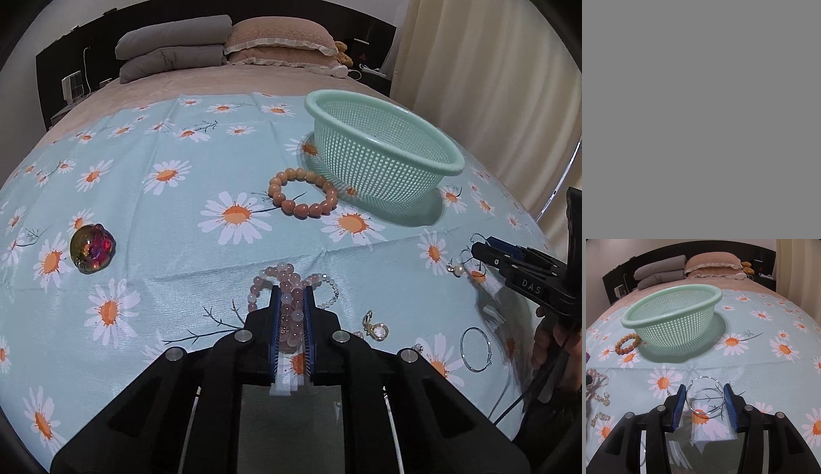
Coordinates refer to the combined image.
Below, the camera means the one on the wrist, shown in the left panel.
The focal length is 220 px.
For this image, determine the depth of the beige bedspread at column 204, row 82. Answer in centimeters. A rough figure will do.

54 centimeters

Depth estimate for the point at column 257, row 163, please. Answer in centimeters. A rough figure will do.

24 centimeters

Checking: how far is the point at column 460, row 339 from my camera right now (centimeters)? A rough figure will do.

13 centimeters

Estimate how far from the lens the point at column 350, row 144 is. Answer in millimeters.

182 millimeters

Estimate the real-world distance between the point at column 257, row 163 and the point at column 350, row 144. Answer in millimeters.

107 millimeters

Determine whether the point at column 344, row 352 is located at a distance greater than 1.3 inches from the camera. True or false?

true

